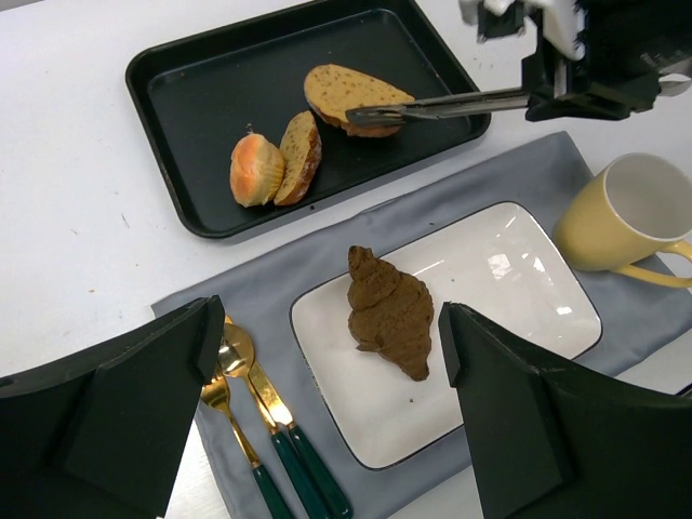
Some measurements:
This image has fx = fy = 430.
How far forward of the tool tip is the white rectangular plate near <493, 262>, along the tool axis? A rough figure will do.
Around 18 cm forward.
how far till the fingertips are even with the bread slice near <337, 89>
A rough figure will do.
Around 33 cm to go.
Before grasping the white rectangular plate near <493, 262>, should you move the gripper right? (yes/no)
yes
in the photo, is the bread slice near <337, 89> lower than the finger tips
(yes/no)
No.
